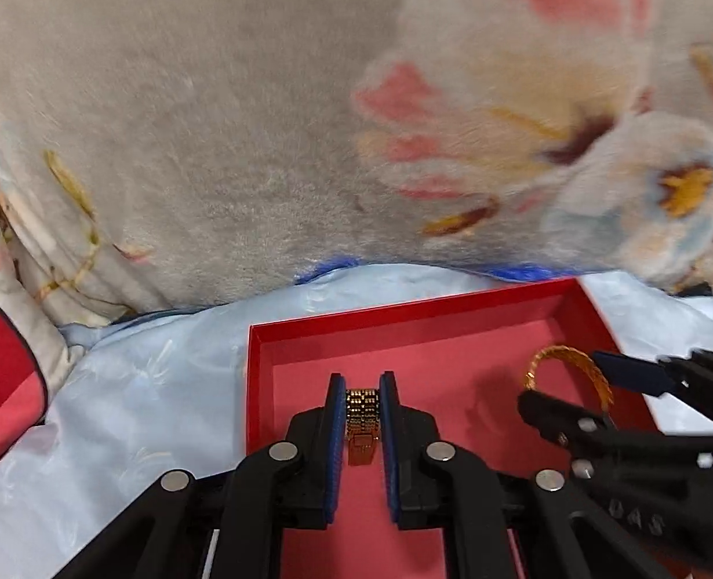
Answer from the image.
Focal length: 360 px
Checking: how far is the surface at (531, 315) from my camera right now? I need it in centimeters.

~25.9 cm.

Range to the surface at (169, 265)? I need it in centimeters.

~26.2 cm.

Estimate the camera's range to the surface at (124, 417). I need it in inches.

~8.6 in.

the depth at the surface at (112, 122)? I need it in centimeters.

~16.6 cm.

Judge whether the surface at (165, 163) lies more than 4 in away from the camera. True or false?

True.

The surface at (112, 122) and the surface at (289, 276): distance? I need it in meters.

~0.185 m.

